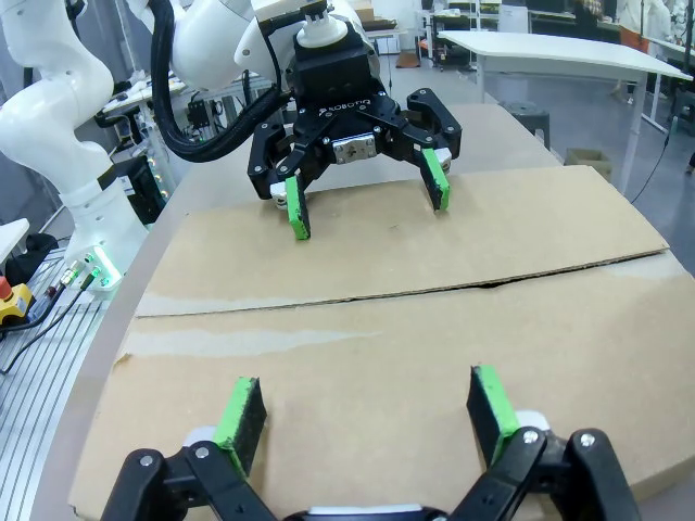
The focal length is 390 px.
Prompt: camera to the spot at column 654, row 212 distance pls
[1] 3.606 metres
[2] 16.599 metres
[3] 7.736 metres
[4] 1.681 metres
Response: [4] 1.681 metres

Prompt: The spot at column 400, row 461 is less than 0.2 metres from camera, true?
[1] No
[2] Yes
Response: [2] Yes

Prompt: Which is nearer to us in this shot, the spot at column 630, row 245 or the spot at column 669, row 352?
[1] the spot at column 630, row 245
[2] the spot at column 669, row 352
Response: [2] the spot at column 669, row 352

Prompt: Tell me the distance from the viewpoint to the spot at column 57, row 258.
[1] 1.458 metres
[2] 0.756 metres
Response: [2] 0.756 metres

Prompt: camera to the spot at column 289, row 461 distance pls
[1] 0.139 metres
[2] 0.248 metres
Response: [1] 0.139 metres

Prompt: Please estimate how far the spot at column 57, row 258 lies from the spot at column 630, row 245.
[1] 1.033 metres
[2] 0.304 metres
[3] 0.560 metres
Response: [1] 1.033 metres

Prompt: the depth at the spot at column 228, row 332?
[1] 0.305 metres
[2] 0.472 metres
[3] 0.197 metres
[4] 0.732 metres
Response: [3] 0.197 metres

